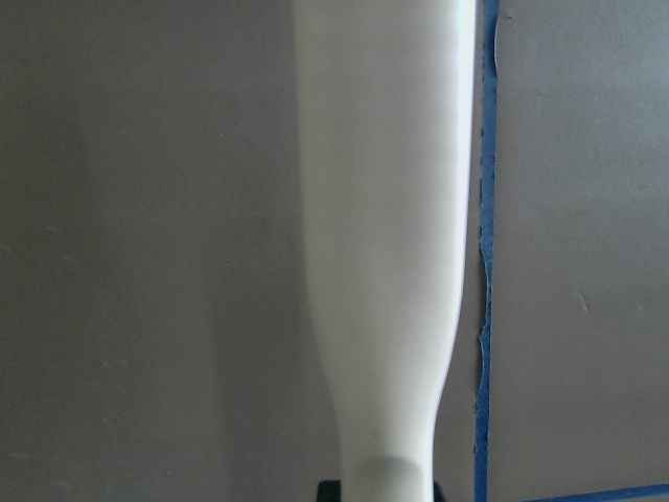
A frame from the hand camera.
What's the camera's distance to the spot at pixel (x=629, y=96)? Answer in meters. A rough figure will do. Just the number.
0.34
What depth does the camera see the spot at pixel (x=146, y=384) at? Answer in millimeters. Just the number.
332
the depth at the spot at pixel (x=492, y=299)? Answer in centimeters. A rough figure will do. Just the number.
35
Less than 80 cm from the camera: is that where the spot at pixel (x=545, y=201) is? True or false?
True.
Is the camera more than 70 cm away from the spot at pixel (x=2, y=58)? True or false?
False.
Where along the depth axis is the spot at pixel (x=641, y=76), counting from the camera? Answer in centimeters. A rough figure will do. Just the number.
34
